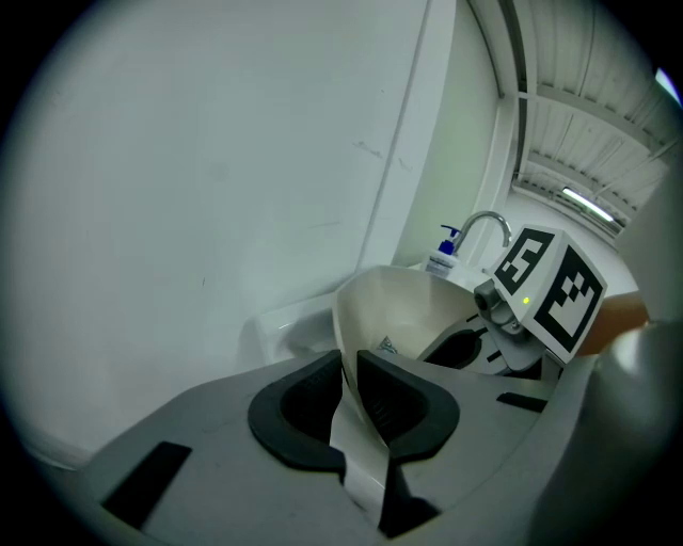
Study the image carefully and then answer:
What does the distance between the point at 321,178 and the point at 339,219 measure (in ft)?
0.171

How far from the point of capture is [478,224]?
1.246 meters

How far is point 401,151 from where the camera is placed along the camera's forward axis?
18.6 cm

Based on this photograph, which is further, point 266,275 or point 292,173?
point 266,275

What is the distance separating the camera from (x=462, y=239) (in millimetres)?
400

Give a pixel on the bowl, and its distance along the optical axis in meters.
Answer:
(410, 309), 0.279 meters

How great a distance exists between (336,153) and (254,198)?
0.093 metres

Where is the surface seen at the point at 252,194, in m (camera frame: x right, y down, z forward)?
(-0.077, -0.067, 0.118)

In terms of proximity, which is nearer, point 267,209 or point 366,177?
point 267,209

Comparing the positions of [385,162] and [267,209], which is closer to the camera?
[267,209]

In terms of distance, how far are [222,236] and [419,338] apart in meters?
0.306

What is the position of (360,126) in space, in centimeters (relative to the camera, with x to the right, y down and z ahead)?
(1.8, -15.8, 13.7)

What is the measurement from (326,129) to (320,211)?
0.272ft

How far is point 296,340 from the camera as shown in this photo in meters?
0.178

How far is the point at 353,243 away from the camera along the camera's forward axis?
8.57 inches

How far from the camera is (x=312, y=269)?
196 mm

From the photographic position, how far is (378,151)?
16.7 centimetres

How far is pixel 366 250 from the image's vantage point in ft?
0.786
